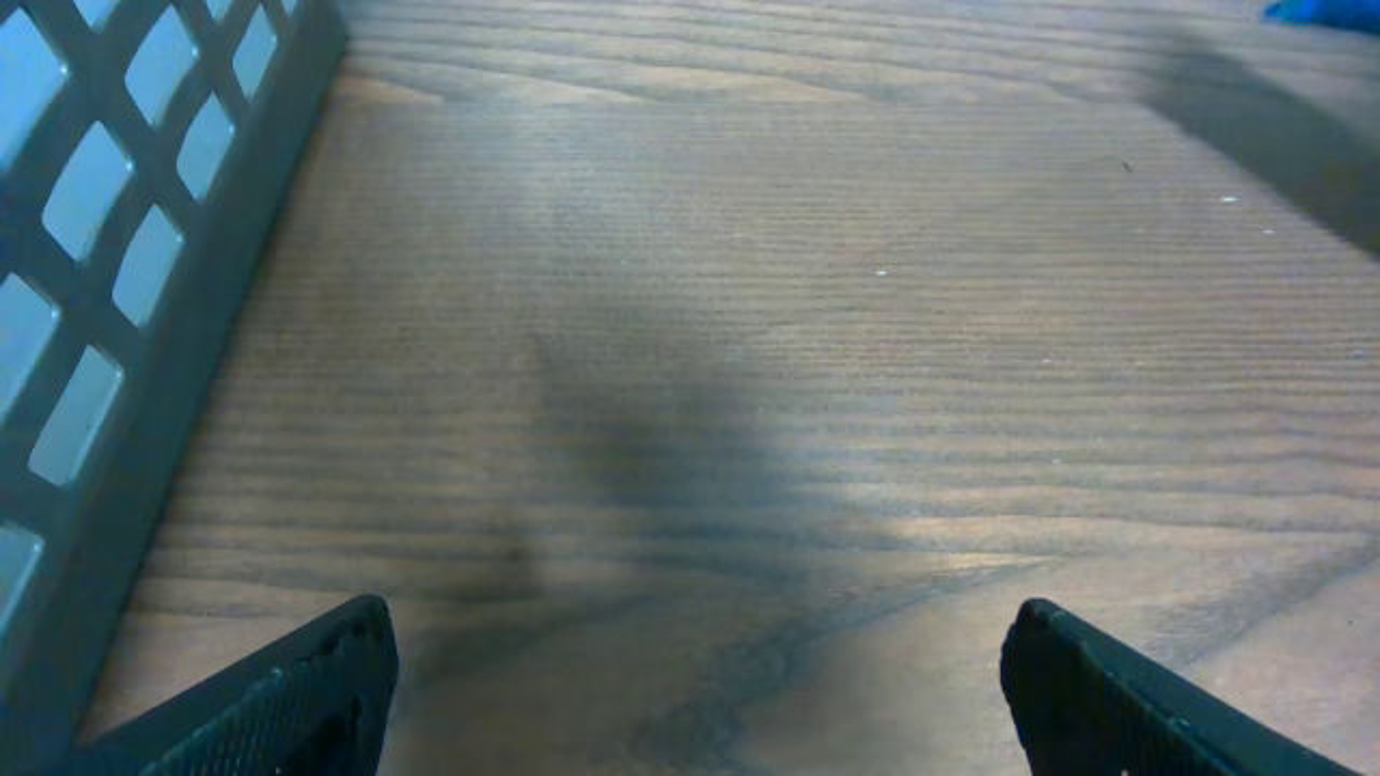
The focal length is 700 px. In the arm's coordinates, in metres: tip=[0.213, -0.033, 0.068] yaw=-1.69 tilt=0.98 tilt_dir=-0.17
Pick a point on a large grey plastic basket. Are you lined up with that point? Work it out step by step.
Large grey plastic basket: at (160, 89)
Where the gripper would land if it went straight down: (662, 700)
Offset right in the image ≈ -0.113 m
Offset up in the image ≈ 0.108 m
Image right, in the arm's axes = (cos(yaw), sin(yaw)) = (cos(-1.69), sin(-1.69)) = (-0.119, -0.993)
Image up, in the arm's axes = (-sin(yaw), cos(yaw)) = (0.993, -0.119)
Move = offset right · image right + offset up · image up = -0.113 · (-0.119, -0.993) + 0.108 · (0.993, -0.119) = (0.121, 0.099) m
New position = tip + move = (0.213, -0.033) + (0.121, 0.099) = (0.334, 0.066) m
Length of the move = √(0.121² + 0.099²) = 0.156 m
Lined up (within 0.02 m)? 0.156 ≥ 0.02, so no
